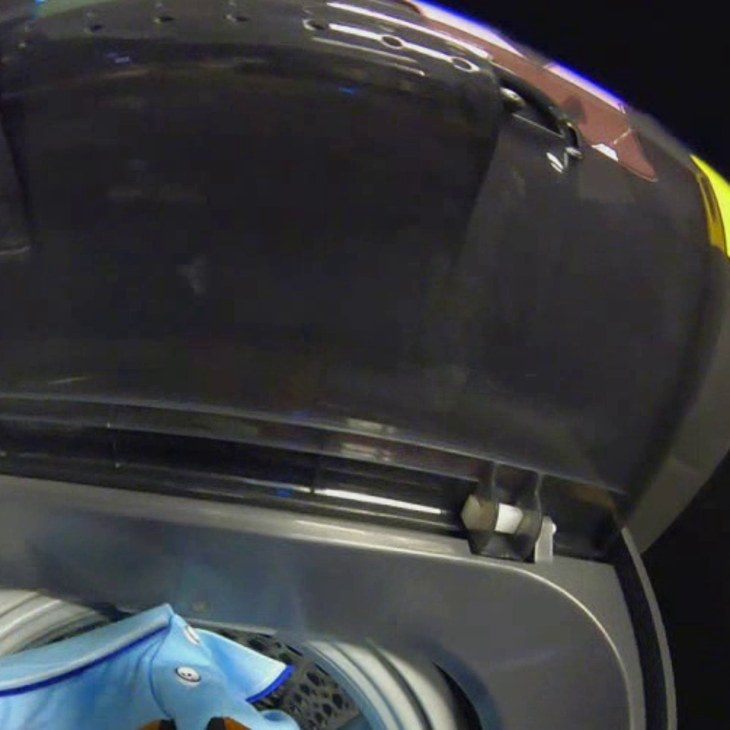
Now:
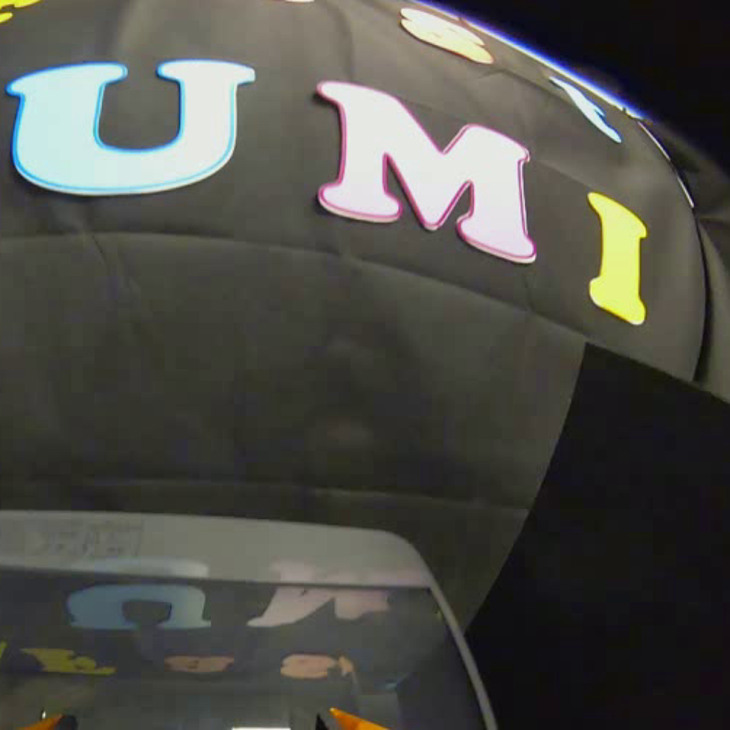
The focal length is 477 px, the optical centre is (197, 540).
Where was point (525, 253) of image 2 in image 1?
out of view
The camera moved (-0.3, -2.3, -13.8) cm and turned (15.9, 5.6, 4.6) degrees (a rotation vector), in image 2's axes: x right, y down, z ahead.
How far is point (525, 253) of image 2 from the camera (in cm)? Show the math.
Same point in image 1: out of view, so can't triangulate
Depth: about 44.6 cm
